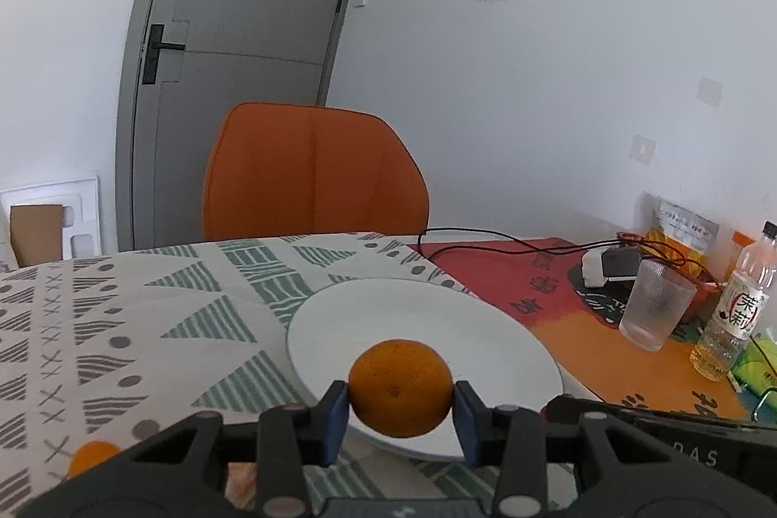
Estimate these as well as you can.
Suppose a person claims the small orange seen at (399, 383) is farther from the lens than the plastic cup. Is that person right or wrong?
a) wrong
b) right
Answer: a)
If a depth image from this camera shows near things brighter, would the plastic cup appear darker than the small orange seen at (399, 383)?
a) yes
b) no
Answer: a)
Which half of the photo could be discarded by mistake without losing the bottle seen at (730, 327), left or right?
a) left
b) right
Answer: a)
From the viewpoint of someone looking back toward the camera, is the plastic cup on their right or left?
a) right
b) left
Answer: b)
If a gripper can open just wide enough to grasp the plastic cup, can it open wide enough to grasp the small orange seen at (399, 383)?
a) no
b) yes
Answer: b)
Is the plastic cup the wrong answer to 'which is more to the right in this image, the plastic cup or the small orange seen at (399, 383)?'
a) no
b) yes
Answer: a)
